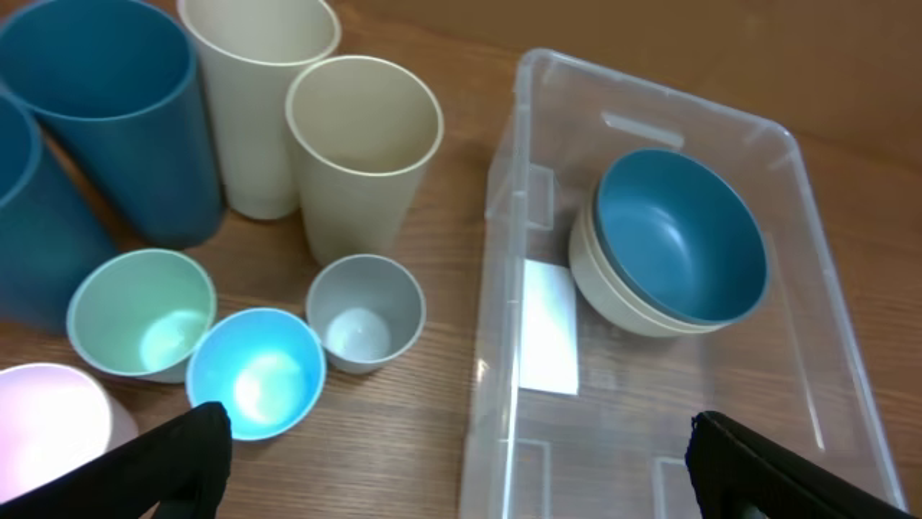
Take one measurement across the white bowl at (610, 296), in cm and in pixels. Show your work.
Actual size: about 12.4 cm
Edges: (570, 236), (679, 335)
Apparent size = sqrt((679 - 570)^2 + (335 - 236)^2) = 147 px
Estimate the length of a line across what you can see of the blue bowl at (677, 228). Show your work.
Actual size: about 16.7 cm
Edges: (611, 168), (751, 308)
Apparent size = sqrt((751 - 611)^2 + (308 - 168)^2) = 198 px
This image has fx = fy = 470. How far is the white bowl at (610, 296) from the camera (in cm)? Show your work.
Distance = focal length * actual size / apparent size = 470 * 12.4 / 147 = 39.6 cm
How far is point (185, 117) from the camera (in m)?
0.260
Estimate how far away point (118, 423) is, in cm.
25.8
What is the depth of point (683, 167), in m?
0.445
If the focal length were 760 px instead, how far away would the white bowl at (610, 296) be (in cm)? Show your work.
Distance = focal length * actual size / apparent size = 760 * 12.4 / 147 = 64.1 cm
